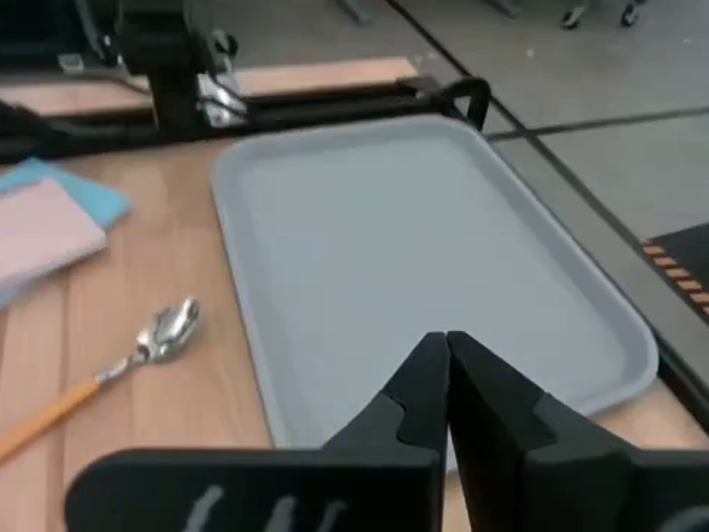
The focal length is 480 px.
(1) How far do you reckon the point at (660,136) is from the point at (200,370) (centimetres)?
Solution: 267.8
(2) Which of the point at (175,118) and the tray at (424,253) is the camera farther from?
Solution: point at (175,118)
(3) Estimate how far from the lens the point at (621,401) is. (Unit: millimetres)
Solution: 371
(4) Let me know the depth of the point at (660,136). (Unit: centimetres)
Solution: 233.2
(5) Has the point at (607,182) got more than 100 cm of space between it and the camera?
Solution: yes
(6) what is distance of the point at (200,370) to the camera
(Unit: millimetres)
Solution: 400
